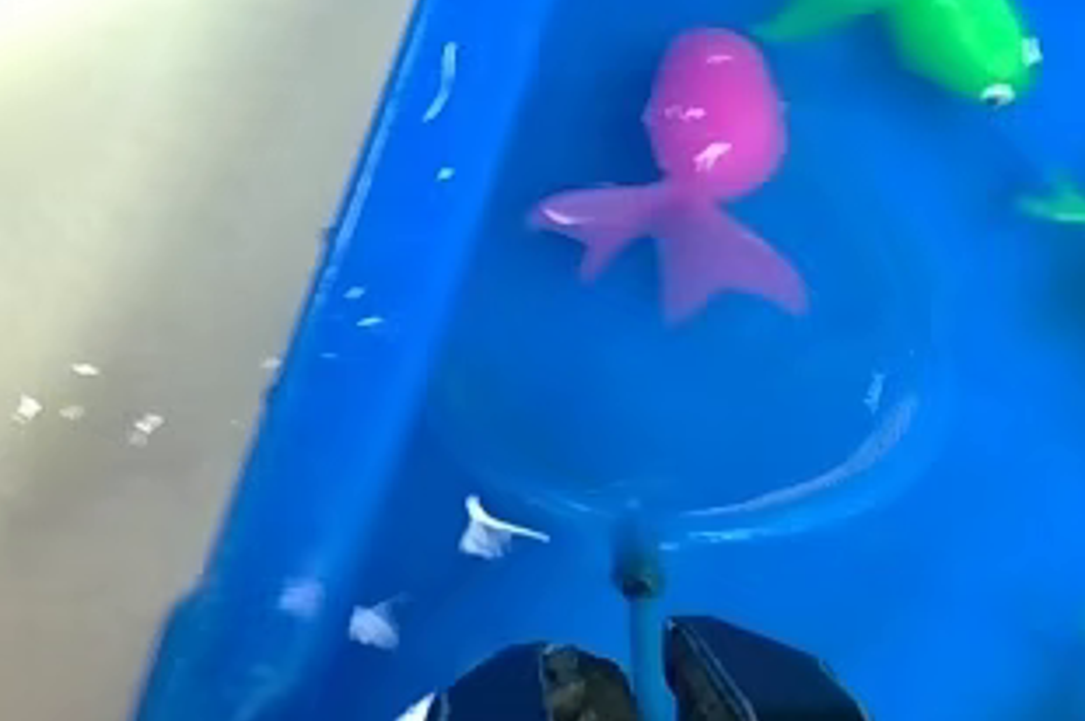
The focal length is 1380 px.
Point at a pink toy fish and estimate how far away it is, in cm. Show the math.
Position in the image: (715, 117)
Endpoints: (551, 197), (773, 168)
Size in pixels = √((773 − 551)² + (197 − 168)²) = 224 px
Physical size ≈ 2.6 cm
Depth = focal length × physical size / size in pixels = 1380 × 2.6 / 224 = 16.0 cm
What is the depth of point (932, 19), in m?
0.168
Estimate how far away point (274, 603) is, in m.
0.100
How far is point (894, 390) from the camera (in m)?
0.156
